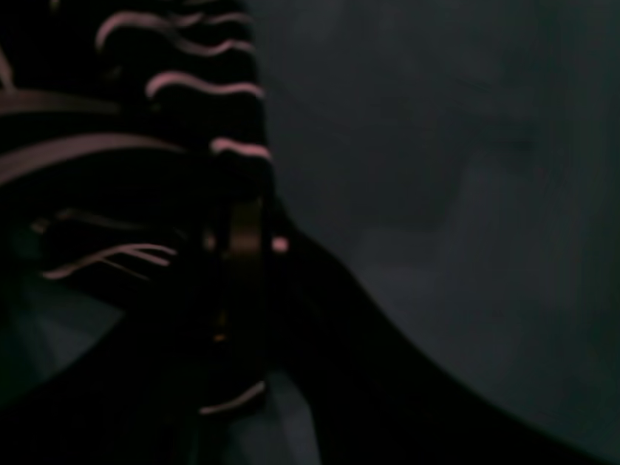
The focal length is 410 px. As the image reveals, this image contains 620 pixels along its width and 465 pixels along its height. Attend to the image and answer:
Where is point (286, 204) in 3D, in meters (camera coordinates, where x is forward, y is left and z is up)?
(0.203, 0.013, 0.014)

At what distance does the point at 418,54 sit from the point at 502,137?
2.20 inches

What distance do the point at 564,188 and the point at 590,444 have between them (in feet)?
0.358

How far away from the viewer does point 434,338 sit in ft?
0.631

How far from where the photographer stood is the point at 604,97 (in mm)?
198

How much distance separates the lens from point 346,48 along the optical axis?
21.0 cm

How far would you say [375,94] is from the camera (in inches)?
8.12

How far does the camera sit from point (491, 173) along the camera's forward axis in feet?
0.652

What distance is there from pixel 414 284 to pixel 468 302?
0.024 metres

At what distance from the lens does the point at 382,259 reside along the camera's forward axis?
0.198 meters

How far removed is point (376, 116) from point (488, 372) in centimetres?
12.8

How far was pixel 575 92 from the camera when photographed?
0.199 metres

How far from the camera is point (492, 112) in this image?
0.201 m

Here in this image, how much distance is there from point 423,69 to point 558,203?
86 mm

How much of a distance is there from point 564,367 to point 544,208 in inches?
2.74

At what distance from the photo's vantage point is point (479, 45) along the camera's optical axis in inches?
8.05

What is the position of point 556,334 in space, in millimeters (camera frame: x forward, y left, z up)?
(189, -105, -44)

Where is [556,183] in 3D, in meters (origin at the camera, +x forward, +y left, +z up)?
(0.196, -0.108, 0.021)
